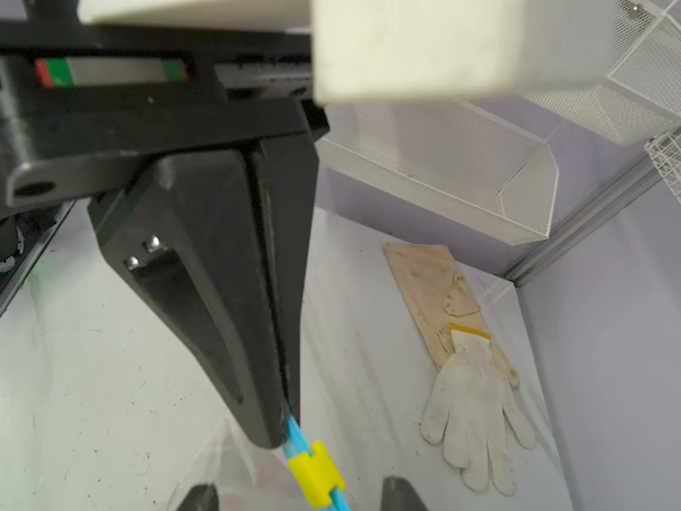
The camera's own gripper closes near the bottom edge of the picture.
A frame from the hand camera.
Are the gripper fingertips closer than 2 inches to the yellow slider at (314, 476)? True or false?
True.
